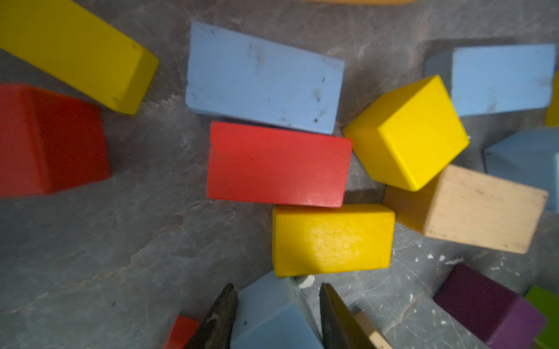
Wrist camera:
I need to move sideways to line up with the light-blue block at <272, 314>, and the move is 0.2 centimetres left.
